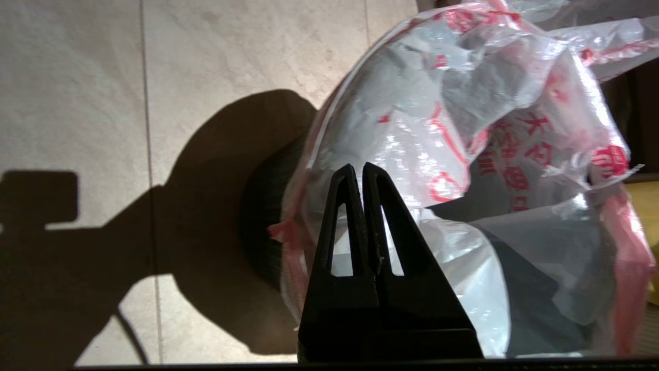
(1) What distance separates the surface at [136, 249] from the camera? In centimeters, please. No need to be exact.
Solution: 34 cm.
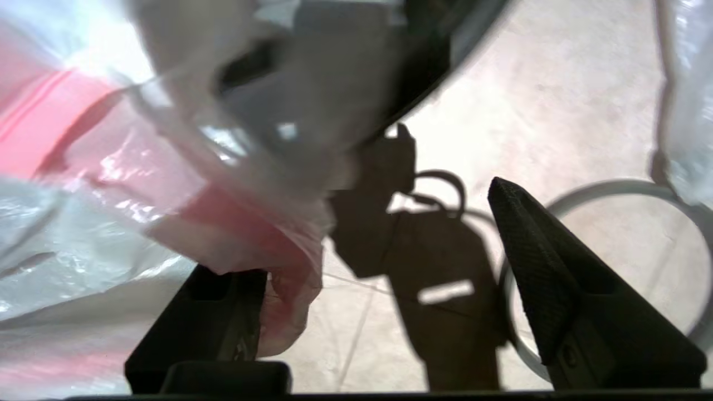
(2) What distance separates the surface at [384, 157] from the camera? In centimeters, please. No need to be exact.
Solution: 39 cm.
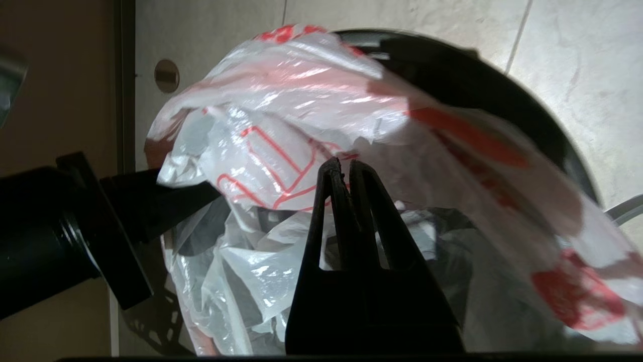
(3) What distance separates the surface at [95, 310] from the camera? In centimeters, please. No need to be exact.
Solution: 75 cm.
